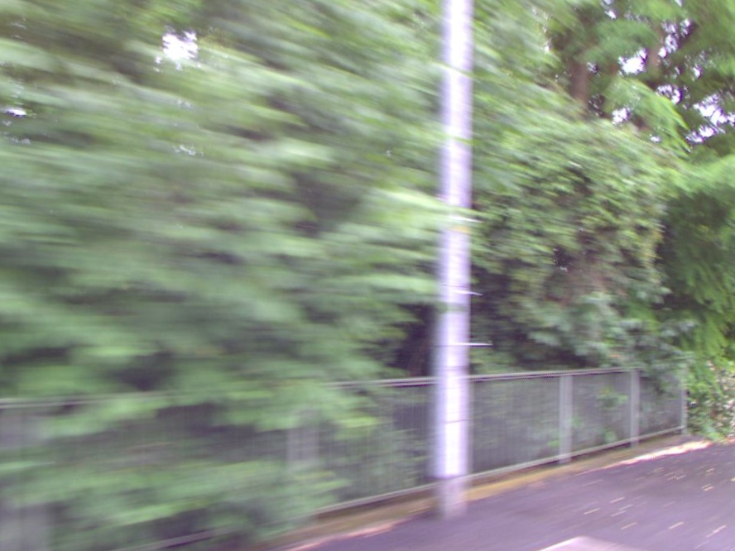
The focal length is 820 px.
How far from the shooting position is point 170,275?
4.56 metres

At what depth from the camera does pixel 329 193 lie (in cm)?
546

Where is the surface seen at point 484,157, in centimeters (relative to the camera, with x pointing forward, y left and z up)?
(879, -114, 114)

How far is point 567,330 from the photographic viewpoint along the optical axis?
32.4 ft

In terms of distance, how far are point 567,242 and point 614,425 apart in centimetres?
290

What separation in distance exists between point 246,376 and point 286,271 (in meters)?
0.71

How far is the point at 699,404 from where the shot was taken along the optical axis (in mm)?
13762

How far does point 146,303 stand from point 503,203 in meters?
5.78

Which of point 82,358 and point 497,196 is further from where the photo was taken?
point 497,196

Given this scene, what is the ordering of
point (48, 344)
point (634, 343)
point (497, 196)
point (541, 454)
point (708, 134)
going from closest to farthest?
point (48, 344) → point (541, 454) → point (497, 196) → point (634, 343) → point (708, 134)

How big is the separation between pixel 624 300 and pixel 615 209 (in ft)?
8.97

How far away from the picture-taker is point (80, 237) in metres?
4.45

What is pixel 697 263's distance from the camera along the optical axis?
452 inches

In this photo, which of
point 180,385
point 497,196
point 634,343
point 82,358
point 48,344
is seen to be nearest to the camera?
point 82,358

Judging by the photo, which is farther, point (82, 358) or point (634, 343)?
point (634, 343)

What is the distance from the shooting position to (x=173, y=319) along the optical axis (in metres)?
4.82

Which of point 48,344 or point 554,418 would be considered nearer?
point 48,344

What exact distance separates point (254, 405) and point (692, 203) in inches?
308

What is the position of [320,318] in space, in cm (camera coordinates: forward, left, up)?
(570, 33, -28)

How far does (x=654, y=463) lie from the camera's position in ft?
31.8

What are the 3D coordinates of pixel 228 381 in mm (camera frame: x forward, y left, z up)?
(4693, 804, -593)

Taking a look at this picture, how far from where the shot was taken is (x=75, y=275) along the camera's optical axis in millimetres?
4126

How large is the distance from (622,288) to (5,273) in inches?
334
